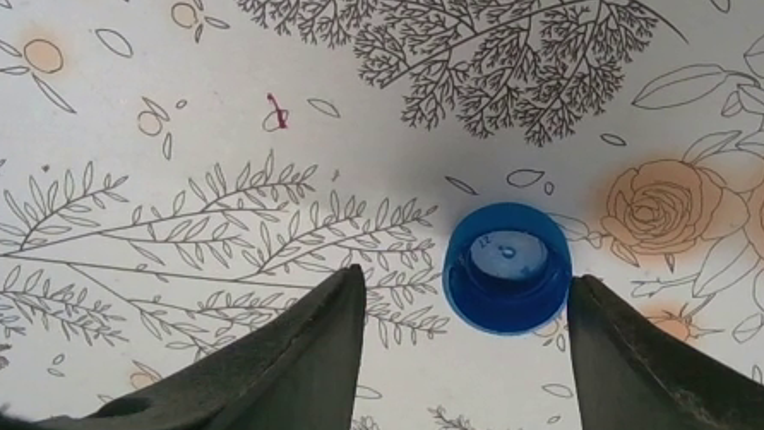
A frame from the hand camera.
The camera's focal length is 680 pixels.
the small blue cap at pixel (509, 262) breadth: 3 centimetres
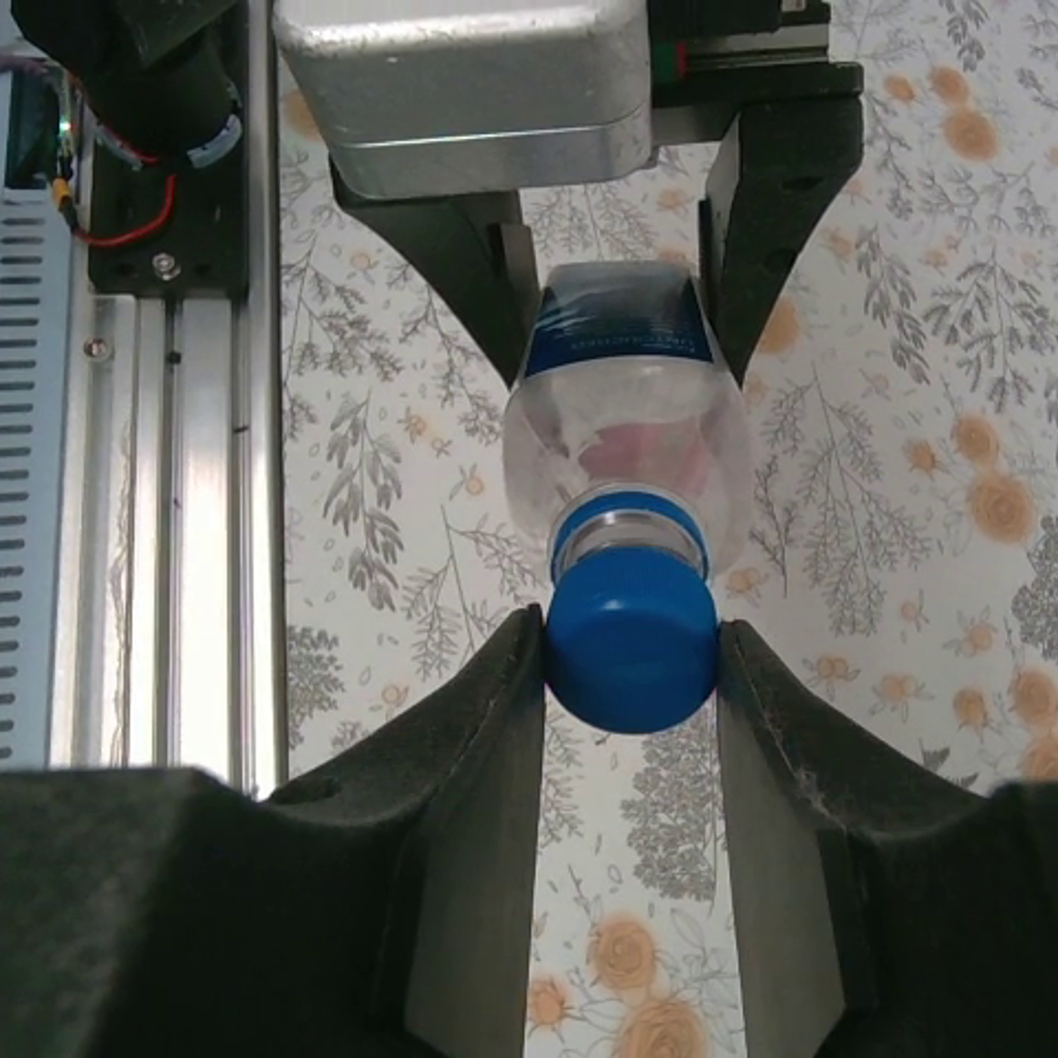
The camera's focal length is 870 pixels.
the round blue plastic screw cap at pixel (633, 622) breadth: 3 centimetres
